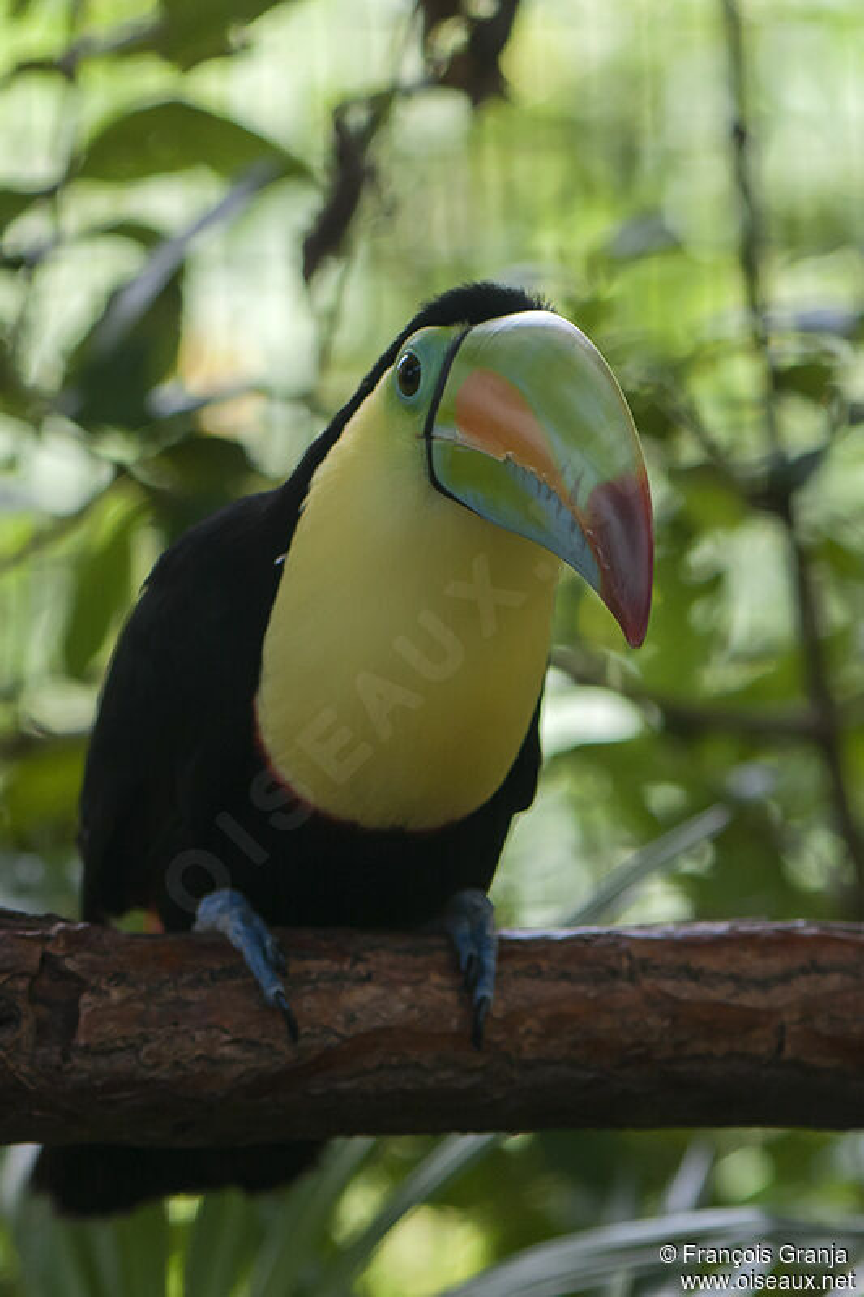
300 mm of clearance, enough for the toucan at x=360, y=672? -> Yes
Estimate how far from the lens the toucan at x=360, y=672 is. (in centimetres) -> ~72.4 cm
